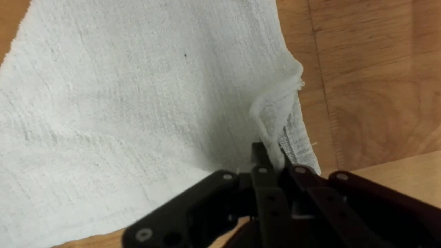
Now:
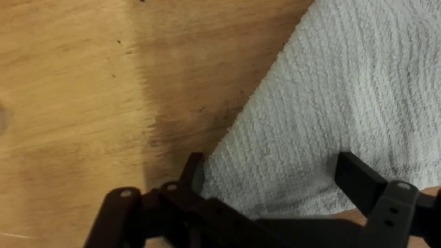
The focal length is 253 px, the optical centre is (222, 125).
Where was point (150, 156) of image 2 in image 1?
out of view
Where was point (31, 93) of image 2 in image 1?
out of view
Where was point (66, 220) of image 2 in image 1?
out of view
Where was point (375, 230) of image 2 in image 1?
on the gripper
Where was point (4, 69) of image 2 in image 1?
out of view
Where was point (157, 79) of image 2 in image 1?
out of view
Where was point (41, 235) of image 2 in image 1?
out of view
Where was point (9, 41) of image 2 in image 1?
out of view
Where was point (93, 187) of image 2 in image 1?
out of view
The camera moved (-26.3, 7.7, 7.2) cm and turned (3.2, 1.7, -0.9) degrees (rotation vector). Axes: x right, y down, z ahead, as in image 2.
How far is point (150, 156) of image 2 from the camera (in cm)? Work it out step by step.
Match in image 1: out of view, so can't triangulate
Estimated depth ≈ 15.6 cm
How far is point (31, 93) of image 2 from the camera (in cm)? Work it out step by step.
Match in image 1: out of view, so can't triangulate
Estimated depth ≈ 14.7 cm
